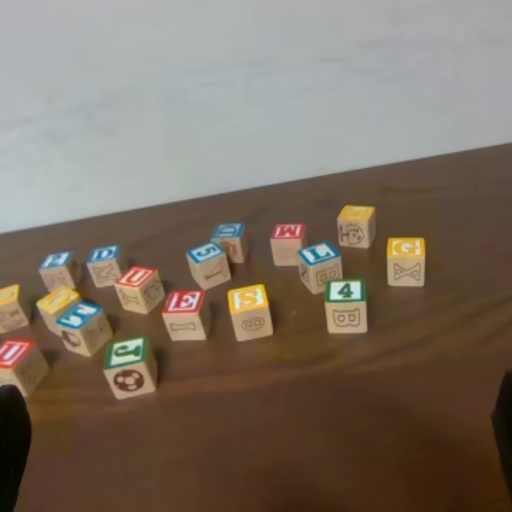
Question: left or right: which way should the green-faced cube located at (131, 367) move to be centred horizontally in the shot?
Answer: right

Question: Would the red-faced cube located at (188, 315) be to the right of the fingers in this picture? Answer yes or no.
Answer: No.

